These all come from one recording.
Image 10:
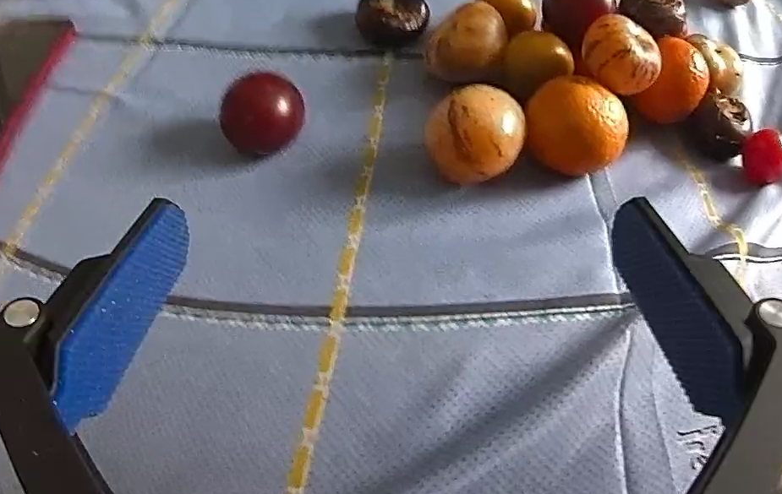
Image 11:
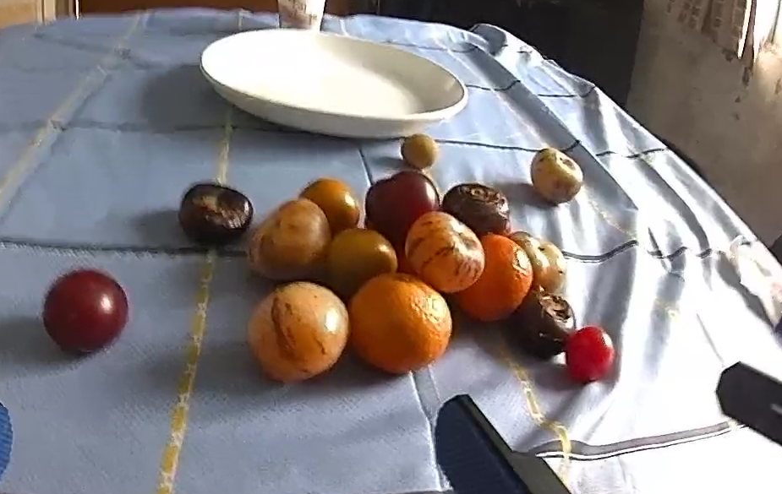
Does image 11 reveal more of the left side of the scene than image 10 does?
no
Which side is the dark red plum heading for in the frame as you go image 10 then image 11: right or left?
left
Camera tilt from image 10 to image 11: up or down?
up
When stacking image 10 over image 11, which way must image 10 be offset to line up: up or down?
down
